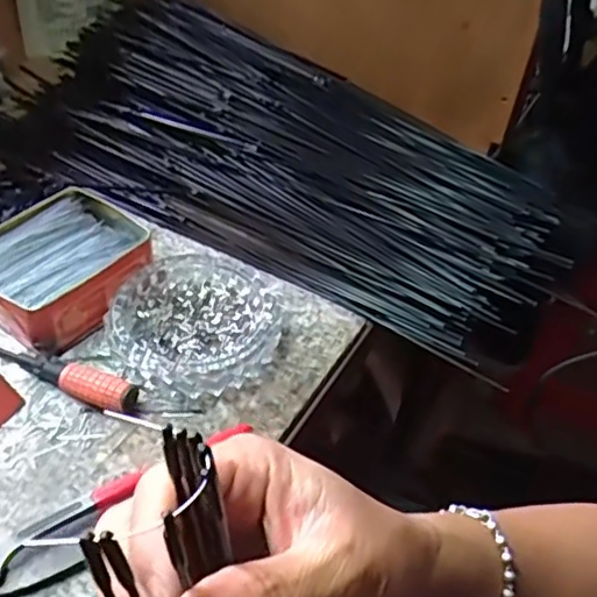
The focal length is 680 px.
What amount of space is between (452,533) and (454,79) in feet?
2.473

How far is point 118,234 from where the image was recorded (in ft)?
1.836

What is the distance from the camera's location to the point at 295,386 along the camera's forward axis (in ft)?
1.615

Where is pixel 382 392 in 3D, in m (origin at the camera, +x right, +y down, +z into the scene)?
(0.154, 0.173, 1.269)

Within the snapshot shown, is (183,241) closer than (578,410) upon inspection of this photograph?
Yes

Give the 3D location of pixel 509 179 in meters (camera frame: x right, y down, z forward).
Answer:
(0.206, -0.116, 0.675)

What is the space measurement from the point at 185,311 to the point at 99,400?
0.341ft

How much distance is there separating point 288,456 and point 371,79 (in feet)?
2.662

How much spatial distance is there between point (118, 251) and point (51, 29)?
0.501m

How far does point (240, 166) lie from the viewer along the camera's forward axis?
670 mm

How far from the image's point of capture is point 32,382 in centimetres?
47.7

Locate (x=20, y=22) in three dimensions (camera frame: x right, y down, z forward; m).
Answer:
(-0.359, -0.356, 0.865)

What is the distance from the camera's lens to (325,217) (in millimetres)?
632

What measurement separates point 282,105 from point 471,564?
56.4cm

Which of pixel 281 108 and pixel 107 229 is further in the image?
pixel 281 108

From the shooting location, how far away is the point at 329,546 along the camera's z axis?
208 millimetres

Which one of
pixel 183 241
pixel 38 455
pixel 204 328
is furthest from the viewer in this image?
pixel 183 241

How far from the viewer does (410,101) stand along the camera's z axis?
3.220ft

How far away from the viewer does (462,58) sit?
858 mm

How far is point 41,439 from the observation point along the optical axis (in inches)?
17.54

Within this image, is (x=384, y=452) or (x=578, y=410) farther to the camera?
(x=578, y=410)

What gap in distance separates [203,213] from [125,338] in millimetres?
190

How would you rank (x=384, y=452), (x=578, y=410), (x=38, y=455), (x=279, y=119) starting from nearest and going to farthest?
1. (x=38, y=455)
2. (x=279, y=119)
3. (x=384, y=452)
4. (x=578, y=410)
